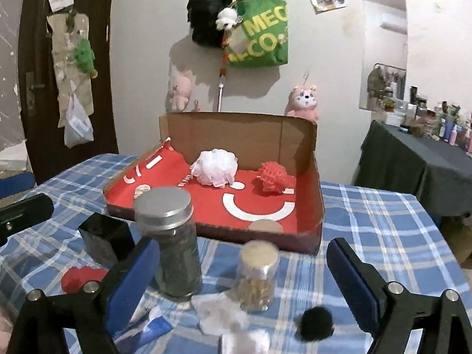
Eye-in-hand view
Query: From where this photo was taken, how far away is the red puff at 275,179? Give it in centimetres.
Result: 42.4 centimetres
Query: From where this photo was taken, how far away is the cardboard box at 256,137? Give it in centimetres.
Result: 51.4 centimetres
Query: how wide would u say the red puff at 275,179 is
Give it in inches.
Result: 2.2 inches
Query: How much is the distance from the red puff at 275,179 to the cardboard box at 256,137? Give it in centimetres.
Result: 13.3 centimetres
